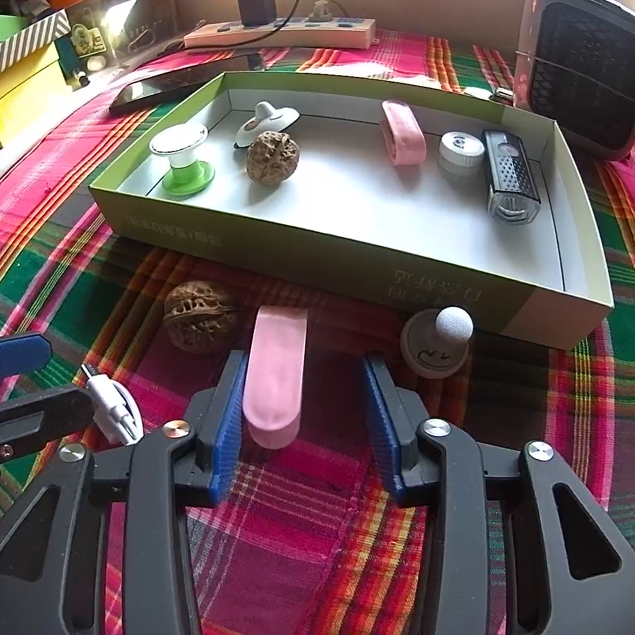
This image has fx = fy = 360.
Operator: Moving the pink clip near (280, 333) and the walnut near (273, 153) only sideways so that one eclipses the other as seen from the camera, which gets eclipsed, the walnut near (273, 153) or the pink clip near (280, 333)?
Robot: the walnut
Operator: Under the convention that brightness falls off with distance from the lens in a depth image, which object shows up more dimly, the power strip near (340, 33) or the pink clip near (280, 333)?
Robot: the power strip
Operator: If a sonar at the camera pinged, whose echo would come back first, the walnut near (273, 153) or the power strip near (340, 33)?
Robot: the walnut
